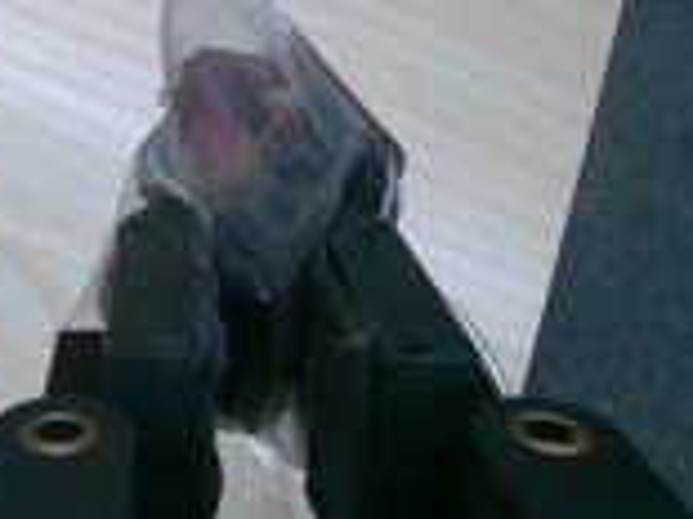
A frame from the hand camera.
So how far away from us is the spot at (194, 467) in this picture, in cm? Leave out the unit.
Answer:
7.8
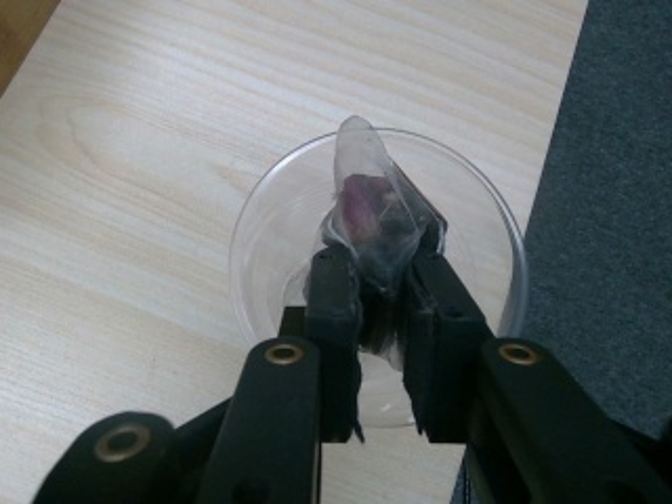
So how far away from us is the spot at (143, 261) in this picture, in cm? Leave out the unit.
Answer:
19.3
